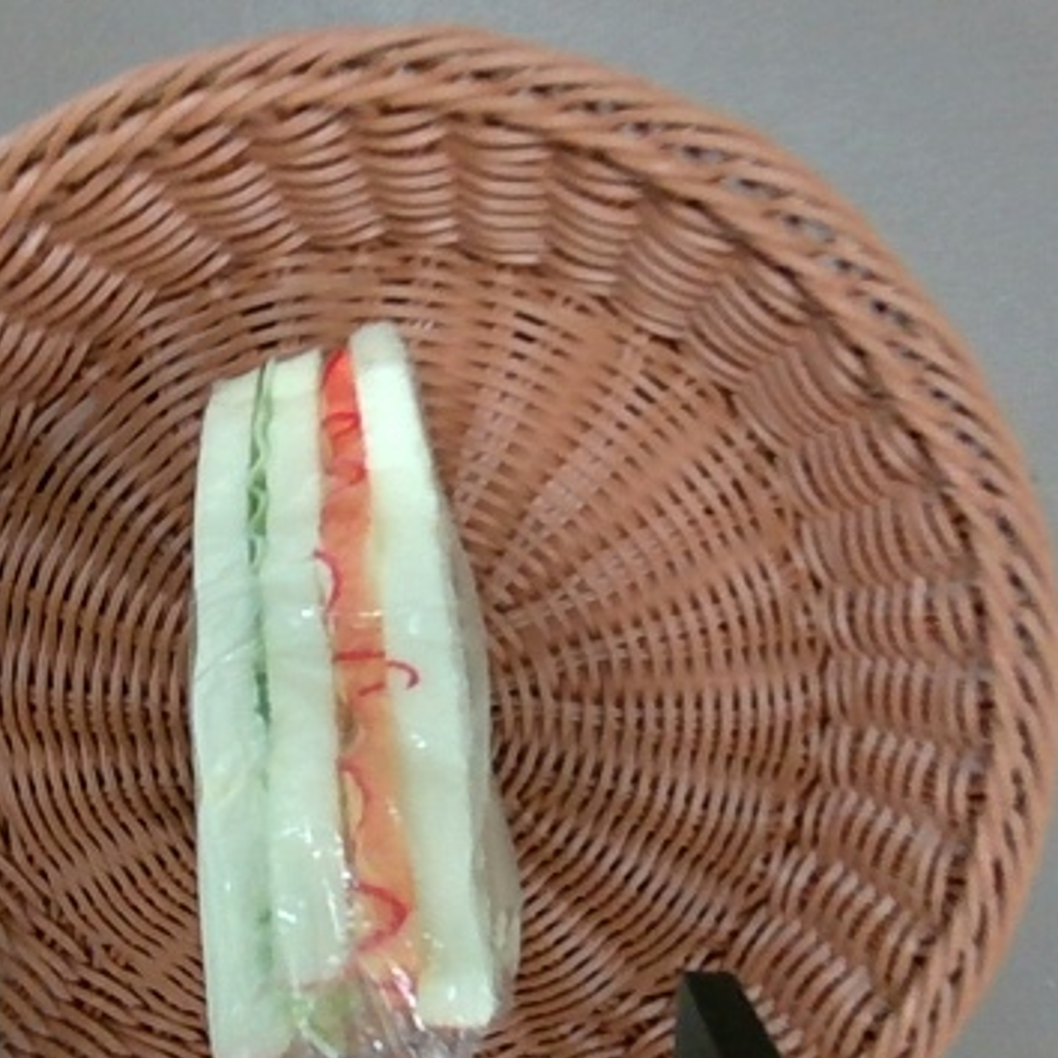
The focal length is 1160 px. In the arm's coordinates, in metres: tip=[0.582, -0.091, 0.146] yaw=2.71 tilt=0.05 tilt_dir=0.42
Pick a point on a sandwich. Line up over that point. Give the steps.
Sandwich: at (339, 751)
Spot straight below the gripper: (356, 916)
Offset right in the image ≈ -0.004 m
Offset up in the image ≈ 0.021 m
Image right, in the arm's axes = (cos(yaw), sin(yaw)) = (cos(2.71), sin(2.71)) = (-0.908, 0.418)
Image up, in the arm's axes = (-sin(yaw), cos(yaw)) = (-0.418, -0.908)
Move = offset right × image right + offset up × image up = -0.004 × (-0.908, 0.418) + 0.021 × (-0.418, -0.908) = (-0.005, -0.021) m
New position = tip + move = (0.582, -0.091) + (-0.005, -0.021) = (0.577, -0.112) m
Length of the move = √((-0.005)² + (-0.021)²) = 0.022 m
Lined up before moving (within 0.02 m)? 0.022 ≥ 0.02, so no
